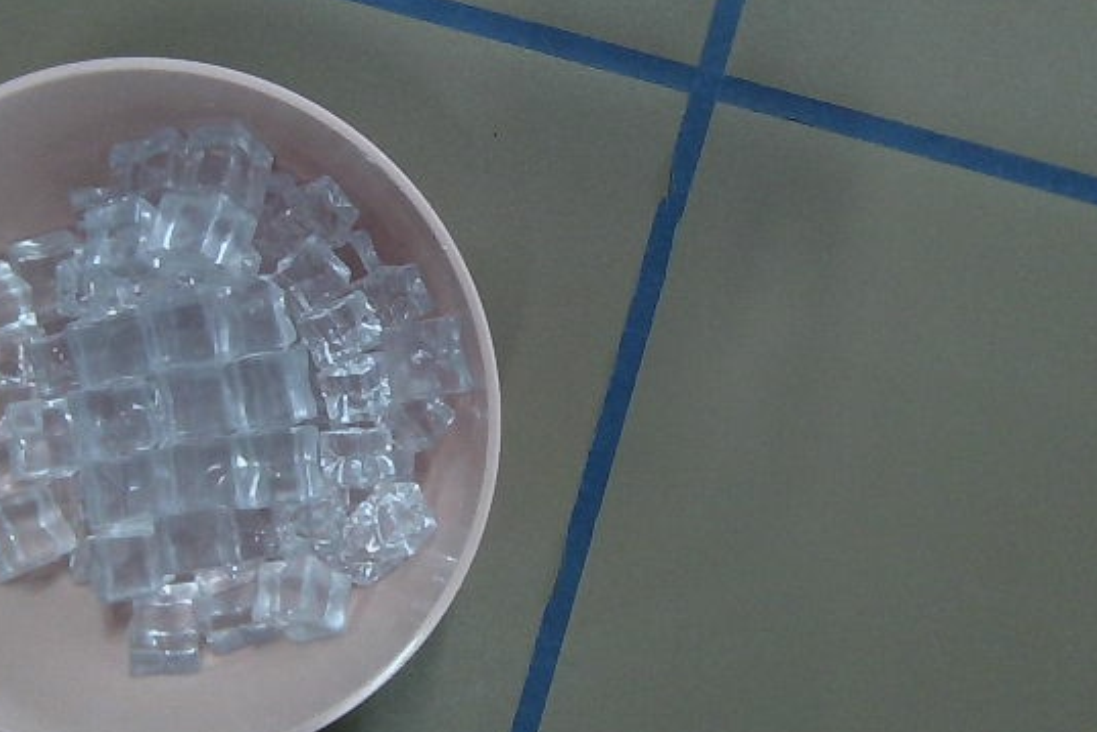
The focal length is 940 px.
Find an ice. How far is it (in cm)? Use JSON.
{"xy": [23, 532], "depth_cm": 31.8}
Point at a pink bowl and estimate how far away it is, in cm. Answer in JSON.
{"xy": [23, 661], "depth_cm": 30.0}
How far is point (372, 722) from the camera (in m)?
0.366
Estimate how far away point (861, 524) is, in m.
0.361
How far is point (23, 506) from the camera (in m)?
0.318
